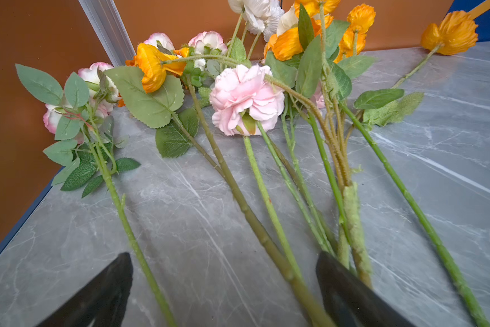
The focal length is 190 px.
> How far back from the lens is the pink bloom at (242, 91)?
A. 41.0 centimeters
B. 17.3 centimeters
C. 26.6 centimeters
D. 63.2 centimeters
B
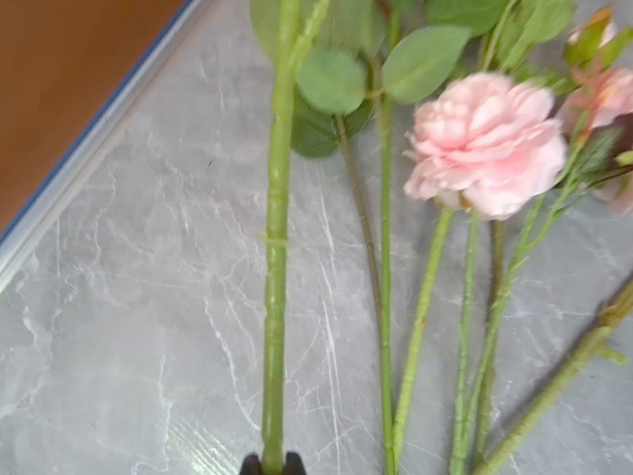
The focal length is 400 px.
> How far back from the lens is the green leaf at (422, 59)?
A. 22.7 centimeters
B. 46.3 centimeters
A
